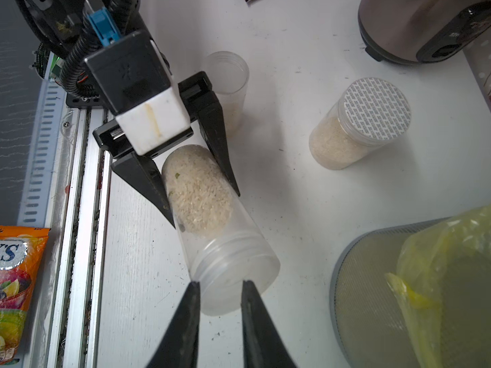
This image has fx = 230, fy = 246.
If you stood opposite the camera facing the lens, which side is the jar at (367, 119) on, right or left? left
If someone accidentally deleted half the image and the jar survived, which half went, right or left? left
